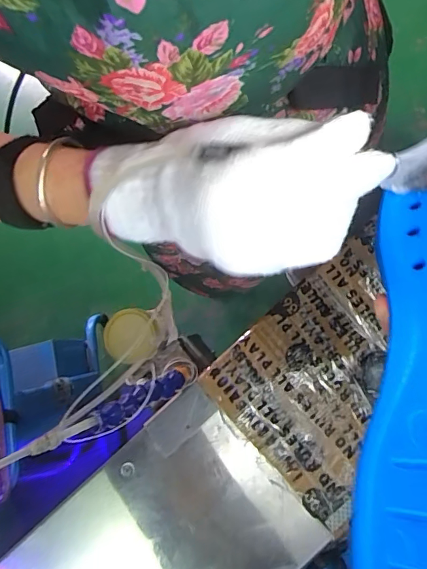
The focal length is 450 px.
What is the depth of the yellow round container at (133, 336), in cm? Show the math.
Edges: (129, 308), (129, 364)
True size: about 7.7 cm
Apparent size = 364 - 308 = 56 px
Distance from the camera = focal length * true size / apparent size = 450 * 7.7 / 56 = 61.9 cm
